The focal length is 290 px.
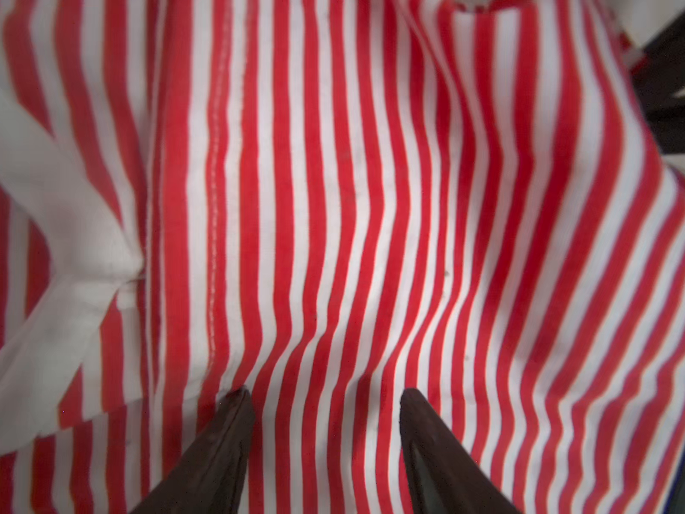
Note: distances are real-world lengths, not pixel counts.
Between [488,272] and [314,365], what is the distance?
70mm

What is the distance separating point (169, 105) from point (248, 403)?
0.083 metres

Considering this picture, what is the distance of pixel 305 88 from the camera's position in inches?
3.06

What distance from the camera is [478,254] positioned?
10.8 centimetres

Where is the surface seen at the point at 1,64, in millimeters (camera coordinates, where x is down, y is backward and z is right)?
(-43, -60, -81)

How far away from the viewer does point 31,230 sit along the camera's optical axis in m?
0.071

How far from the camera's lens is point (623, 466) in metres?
0.135

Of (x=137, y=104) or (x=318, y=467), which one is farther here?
(x=318, y=467)

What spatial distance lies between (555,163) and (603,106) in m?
0.015

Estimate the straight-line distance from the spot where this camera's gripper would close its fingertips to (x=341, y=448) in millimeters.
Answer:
21

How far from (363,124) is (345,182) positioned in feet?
0.053

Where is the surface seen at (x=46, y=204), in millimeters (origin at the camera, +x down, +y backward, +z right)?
(-13, -68, -77)

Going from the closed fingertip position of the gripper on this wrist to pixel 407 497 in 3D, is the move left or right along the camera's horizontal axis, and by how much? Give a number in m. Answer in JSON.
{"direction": "right", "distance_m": 0.033}

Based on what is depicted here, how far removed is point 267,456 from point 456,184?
0.352 ft

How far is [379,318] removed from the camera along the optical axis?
10.3cm

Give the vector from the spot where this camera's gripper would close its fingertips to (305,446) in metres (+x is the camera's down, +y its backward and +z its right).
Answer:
(0.014, -0.007, -0.005)

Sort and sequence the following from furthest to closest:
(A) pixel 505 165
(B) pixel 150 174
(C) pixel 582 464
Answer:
(C) pixel 582 464
(A) pixel 505 165
(B) pixel 150 174

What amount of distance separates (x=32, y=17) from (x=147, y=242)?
0.054 meters

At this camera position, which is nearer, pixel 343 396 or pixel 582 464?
pixel 343 396

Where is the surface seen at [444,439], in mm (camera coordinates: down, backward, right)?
(42, -74, 25)

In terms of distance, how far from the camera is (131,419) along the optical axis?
84 millimetres

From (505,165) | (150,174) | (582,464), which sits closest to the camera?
(150,174)

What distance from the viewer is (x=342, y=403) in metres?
0.105

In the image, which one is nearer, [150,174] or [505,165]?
[150,174]

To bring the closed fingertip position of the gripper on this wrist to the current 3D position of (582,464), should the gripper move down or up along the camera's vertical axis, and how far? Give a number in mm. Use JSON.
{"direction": "down", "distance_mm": 35}

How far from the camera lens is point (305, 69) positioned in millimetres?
76

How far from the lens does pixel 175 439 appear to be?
0.083 m
